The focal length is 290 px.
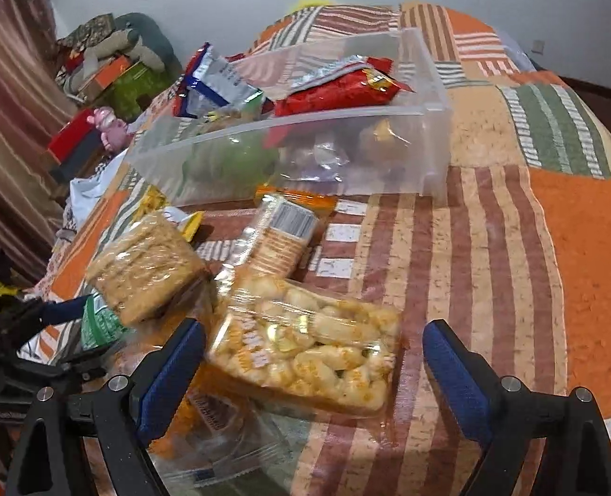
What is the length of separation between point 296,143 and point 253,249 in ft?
0.23

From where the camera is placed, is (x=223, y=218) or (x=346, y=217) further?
(x=223, y=218)

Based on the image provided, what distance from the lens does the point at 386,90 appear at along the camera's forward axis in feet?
0.56

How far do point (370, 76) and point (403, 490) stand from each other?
0.784 feet

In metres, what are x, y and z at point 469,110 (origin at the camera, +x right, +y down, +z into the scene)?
(0.147, -0.124, 0.210)

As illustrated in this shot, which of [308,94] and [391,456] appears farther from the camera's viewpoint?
[308,94]

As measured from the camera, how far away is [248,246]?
0.532 ft

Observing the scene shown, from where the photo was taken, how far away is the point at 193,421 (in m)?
0.10

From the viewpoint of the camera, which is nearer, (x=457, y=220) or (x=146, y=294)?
(x=146, y=294)

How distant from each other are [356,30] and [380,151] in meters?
0.57

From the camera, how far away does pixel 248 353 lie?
0.10 meters

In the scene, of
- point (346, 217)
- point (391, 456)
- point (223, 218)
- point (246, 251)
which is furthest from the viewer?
point (223, 218)

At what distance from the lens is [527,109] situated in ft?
0.60

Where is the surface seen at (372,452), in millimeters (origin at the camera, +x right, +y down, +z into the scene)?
(29, 89, 102)

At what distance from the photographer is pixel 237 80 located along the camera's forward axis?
0.878ft

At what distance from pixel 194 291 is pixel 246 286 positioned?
3.7cm

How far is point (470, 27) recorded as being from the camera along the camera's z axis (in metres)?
0.42

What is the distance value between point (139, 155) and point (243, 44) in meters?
1.60

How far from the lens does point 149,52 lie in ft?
4.02

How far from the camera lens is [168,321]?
12.9cm

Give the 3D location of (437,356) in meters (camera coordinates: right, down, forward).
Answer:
(0.048, 0.040, 0.094)

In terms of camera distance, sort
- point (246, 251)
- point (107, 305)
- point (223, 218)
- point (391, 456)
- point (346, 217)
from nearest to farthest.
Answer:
point (391, 456), point (107, 305), point (246, 251), point (346, 217), point (223, 218)

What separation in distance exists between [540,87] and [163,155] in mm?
360
